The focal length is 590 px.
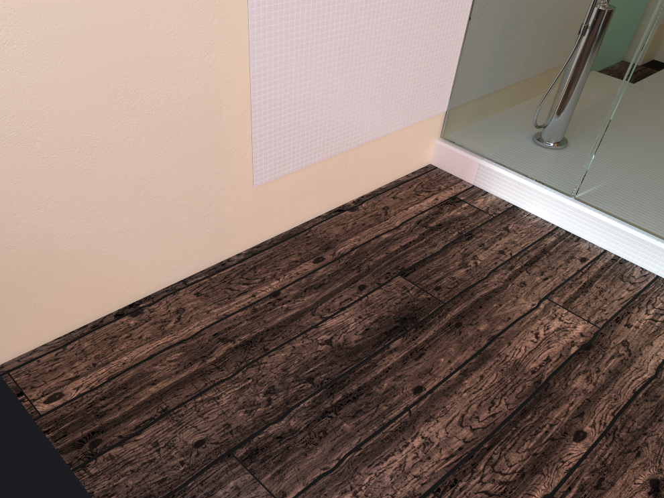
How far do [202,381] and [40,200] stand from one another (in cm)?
65

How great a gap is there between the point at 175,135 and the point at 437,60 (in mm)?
1192

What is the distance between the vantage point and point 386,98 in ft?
7.50

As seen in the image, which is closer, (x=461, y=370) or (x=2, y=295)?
(x=2, y=295)

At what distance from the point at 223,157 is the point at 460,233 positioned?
101 cm

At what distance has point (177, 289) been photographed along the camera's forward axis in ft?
6.56

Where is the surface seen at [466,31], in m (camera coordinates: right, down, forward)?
(0.54, -0.87, 2.41)

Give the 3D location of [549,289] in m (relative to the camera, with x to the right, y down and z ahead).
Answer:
(0.78, 0.15, 2.12)

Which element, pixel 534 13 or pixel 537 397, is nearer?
pixel 537 397

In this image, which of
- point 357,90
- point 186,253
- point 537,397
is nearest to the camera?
point 537,397

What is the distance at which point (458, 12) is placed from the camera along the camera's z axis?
2.32 meters

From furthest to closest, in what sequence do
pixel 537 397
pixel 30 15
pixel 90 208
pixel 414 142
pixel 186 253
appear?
pixel 414 142 → pixel 186 253 → pixel 537 397 → pixel 90 208 → pixel 30 15

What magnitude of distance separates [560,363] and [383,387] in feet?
1.90

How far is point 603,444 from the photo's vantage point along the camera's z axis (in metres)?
1.62

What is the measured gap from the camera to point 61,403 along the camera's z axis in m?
1.61

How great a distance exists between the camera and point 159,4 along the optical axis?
4.80 feet

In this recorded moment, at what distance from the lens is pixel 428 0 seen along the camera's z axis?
2.16m

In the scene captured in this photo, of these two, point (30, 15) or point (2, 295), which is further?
point (2, 295)

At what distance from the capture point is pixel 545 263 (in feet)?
7.37

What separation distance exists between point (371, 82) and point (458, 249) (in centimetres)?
70

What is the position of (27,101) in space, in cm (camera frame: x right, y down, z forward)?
(-69, -33, 136)

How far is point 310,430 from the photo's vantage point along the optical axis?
160 cm

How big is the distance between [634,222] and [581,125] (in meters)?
0.41
